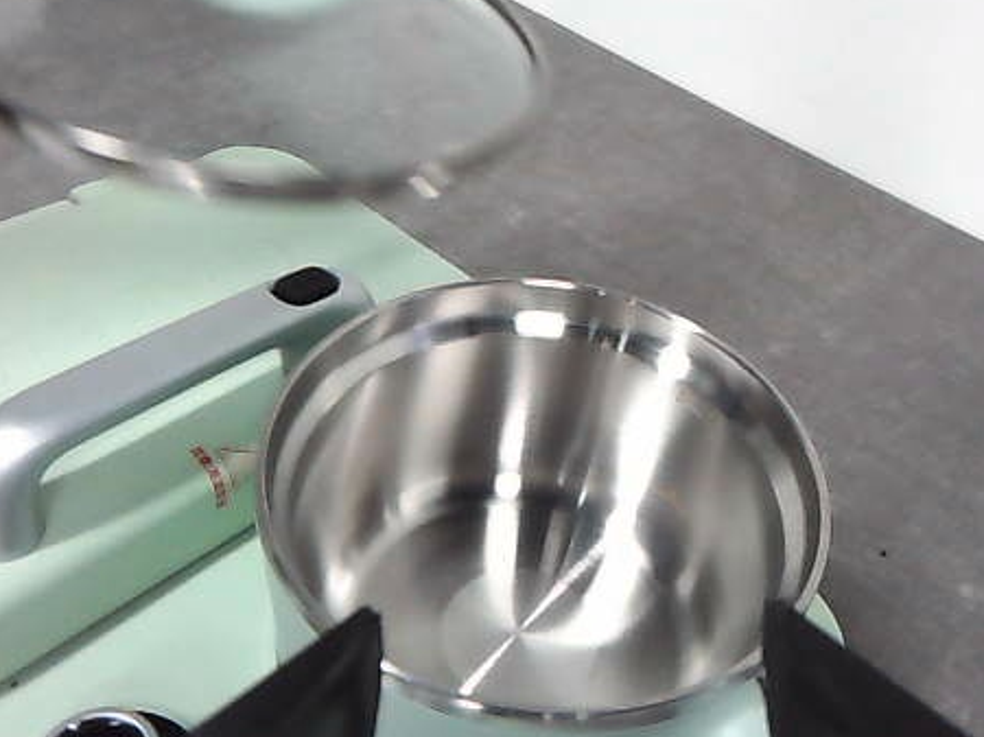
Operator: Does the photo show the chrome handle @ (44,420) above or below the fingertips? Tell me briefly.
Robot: In the photo, the chrome handle @ (44,420) is above the fingertips.
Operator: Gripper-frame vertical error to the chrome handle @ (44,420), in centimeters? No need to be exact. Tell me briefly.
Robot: Move 3 cm down.
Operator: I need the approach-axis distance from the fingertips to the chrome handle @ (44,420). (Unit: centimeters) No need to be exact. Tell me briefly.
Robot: 15 cm from the fingertips.
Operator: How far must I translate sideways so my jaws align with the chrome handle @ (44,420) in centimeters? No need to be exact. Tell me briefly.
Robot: That's 15 cm left.
